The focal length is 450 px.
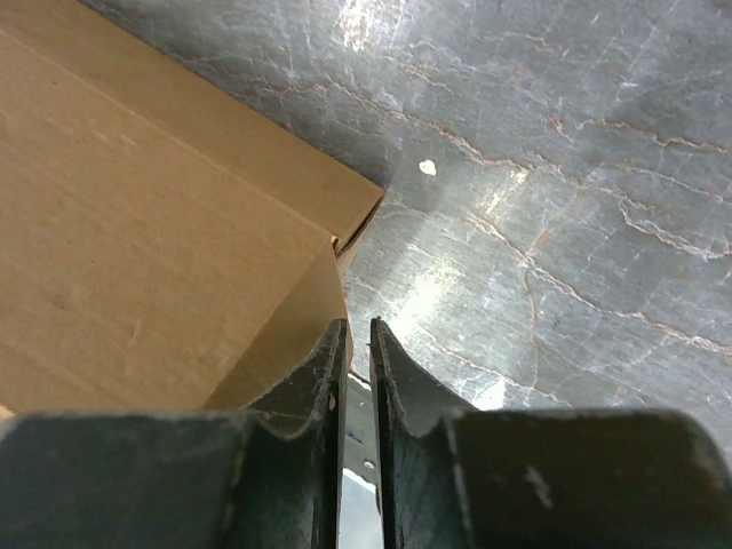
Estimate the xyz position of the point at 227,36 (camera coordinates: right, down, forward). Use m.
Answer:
(-0.055, -0.096, 0.178)

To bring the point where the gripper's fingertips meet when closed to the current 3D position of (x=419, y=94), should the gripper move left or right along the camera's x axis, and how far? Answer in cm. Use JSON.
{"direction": "right", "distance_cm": 2.2}

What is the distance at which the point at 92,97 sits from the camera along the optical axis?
0.15 meters

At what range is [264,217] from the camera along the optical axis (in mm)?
148

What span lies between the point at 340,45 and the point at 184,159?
0.07 metres

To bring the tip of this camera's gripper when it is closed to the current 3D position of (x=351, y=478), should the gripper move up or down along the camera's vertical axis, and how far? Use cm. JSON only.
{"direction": "down", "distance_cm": 15.2}

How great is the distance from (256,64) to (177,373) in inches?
5.00

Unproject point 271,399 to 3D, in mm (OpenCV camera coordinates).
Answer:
(-17, 23, 84)

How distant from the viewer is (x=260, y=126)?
184 millimetres

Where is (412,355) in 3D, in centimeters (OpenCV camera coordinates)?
(2.7, 4.5, 25.2)

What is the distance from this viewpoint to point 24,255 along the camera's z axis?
126 mm

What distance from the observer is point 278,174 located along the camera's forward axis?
0.538 feet

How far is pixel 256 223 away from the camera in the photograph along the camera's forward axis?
146 mm

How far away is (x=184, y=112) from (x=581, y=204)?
152 millimetres

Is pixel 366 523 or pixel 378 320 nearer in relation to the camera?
pixel 378 320

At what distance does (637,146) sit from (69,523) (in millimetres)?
169

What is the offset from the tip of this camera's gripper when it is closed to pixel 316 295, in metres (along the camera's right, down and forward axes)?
(-0.014, -0.011, 0.006)

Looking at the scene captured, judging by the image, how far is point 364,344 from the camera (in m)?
0.26

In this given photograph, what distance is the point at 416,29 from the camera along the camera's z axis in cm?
14.9

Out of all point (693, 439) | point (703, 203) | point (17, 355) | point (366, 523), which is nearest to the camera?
point (693, 439)

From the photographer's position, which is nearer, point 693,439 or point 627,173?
point 693,439

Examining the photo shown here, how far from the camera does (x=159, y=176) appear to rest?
0.15 metres

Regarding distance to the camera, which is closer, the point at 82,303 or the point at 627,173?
the point at 82,303

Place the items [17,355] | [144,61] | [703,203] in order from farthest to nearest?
[144,61] → [703,203] → [17,355]

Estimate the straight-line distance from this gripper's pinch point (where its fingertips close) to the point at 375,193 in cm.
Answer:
6.2

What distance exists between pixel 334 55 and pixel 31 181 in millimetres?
109

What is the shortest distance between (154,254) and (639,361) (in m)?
0.20
